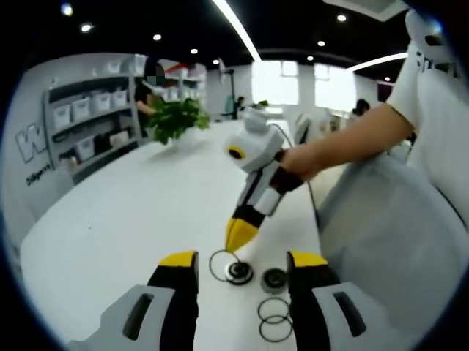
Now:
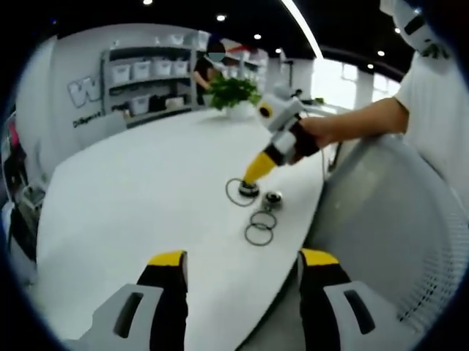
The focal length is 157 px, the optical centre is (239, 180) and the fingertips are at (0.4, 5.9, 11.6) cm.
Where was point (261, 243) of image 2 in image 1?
[279, 338]
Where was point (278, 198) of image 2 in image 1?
[282, 279]
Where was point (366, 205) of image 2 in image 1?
[369, 249]
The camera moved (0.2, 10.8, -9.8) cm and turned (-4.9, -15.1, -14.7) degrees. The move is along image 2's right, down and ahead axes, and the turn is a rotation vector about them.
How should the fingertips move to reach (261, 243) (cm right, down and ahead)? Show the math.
Same point in image 1: (279, 338)
Lens distortion: too large to triangulate
Depth ~ 22.0 cm
Right of the camera ~ 3.3 cm
Down from the camera ~ 9.4 cm
From the fingertips = (right, down, depth) - fingertips = (3.3, 9.4, 22.0) - (0.4, 5.9, 11.6) = (2.9, 3.5, 10.4) cm
If I closed now, would that point be between the fingertips? no
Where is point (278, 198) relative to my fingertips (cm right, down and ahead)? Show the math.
Same point in image 1: (282, 279)
Lens distortion: too large to triangulate
Depth ~ 27.7 cm
Right of the camera ~ 7.0 cm
Down from the camera ~ 3.3 cm
From the fingertips = (right, down, depth) - fingertips = (7.0, 3.3, 27.7) - (0.4, 5.9, 11.6) = (6.6, -2.6, 16.1) cm
If I closed now, would that point be between the fingertips? no
